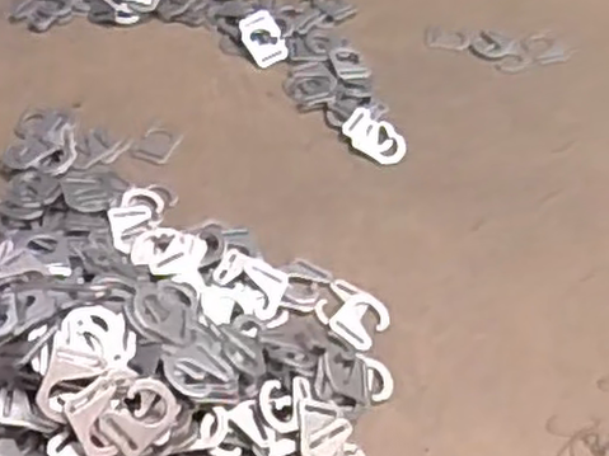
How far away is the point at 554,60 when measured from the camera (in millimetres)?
893

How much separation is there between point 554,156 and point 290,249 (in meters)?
0.252

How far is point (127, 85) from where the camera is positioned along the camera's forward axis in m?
0.826

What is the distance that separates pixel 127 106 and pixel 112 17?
122 millimetres

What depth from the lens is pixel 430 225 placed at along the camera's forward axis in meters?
0.738

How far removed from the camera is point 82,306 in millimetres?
544

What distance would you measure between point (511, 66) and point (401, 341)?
1.160 feet

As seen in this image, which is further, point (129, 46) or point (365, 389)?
point (129, 46)

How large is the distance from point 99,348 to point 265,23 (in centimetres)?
44.2

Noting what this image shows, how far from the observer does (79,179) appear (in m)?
0.716

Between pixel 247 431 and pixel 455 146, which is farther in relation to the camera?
pixel 455 146

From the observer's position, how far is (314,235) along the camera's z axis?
28.56 inches

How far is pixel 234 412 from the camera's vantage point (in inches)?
22.28

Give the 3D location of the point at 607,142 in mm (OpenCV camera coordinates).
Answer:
(260, -75, 800)

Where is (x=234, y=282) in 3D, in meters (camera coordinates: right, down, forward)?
(-0.054, 0.041, 0.667)

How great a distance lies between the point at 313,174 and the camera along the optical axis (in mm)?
772

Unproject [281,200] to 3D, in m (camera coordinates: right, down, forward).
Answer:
(-0.021, -0.024, 0.751)

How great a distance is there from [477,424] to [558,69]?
1.346ft

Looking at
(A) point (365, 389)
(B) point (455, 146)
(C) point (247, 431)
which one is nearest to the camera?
(C) point (247, 431)

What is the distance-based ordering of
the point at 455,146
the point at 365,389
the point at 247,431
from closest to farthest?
the point at 247,431
the point at 365,389
the point at 455,146

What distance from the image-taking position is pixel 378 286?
2.281ft

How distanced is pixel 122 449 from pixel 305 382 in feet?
0.438
